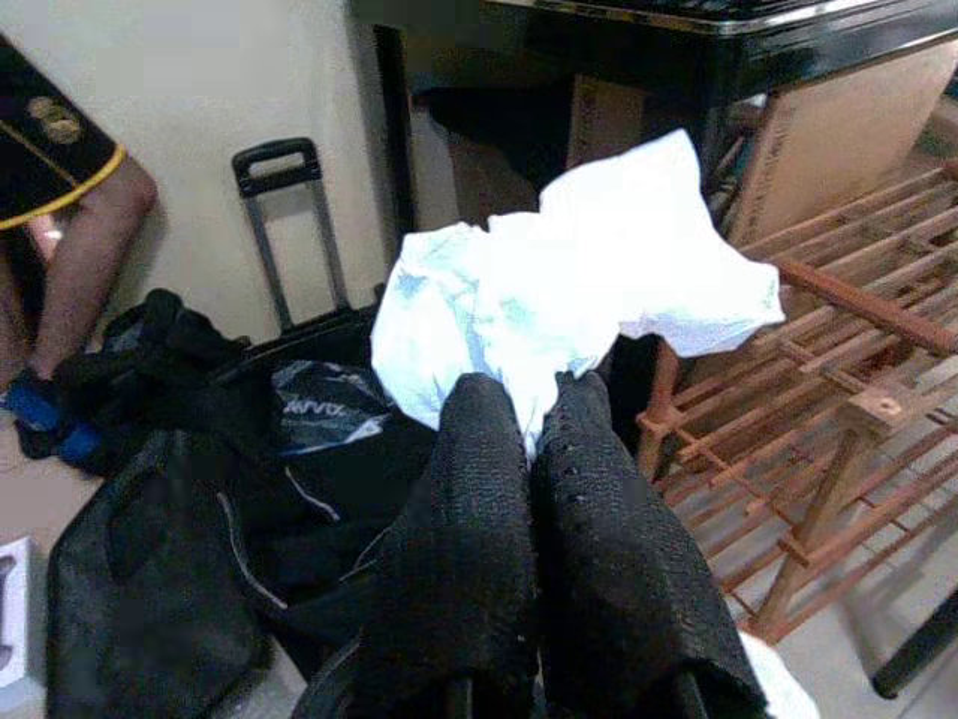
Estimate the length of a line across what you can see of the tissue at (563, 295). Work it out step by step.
True size ≈ 7.1 cm
Opposite edges: (385, 389), (710, 219)
Size in pixels = √((710 - 385)² + (389 - 219)²) = 367 px
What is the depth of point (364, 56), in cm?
102.4
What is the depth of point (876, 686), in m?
0.690
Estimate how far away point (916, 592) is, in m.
0.776
